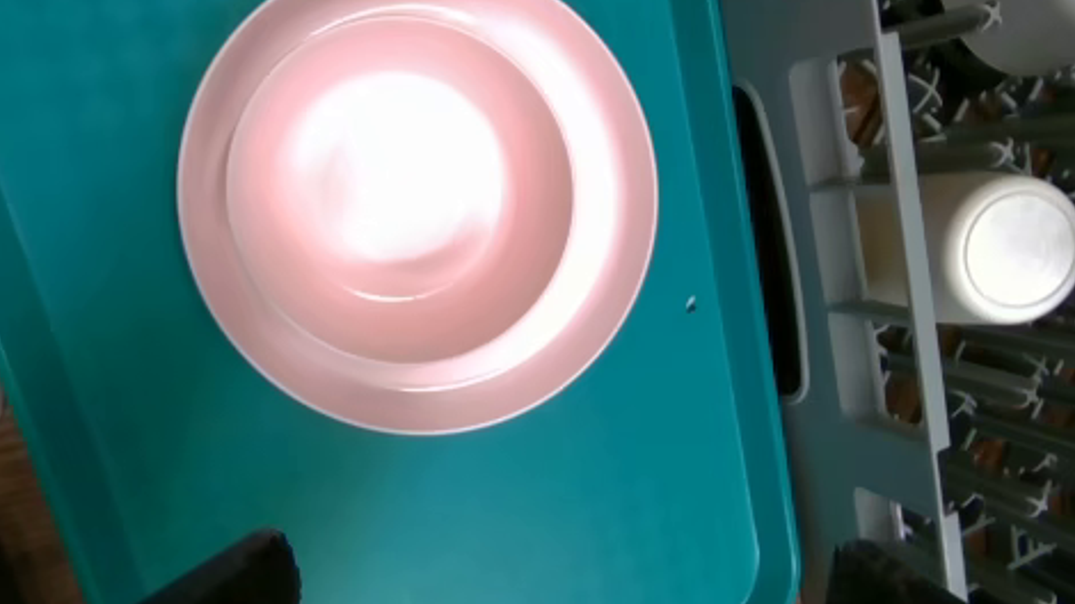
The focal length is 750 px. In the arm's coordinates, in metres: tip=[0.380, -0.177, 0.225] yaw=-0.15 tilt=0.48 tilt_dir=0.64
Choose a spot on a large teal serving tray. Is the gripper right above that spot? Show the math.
Large teal serving tray: pixel (545, 554)
Going straight down, the gripper lands at: (377, 325)
Error right in the picture ~ 0.075 m
Error up in the picture ~ -0.115 m
Picture right, in the arm's axes = (cos(yaw), sin(yaw)) = (cos(-0.15), sin(-0.15)) = (0.989, -0.149)
Picture up, in the arm's axes = (-sin(yaw), cos(yaw)) = (0.149, 0.989)
Move = error right * picture right + error up * picture up = 0.075 * (0.989, -0.149) + (-0.115) * (0.149, 0.989) = (0.057, -0.125) m
Goal = tip + move = (0.380, -0.177) + (0.057, -0.125) = (0.437, -0.302) m
Distance to move = sqrt(0.057**2 + (-0.125)**2) = 0.137 m
Lined up (within 0.02 m)? 0.137 >= 0.02, so no
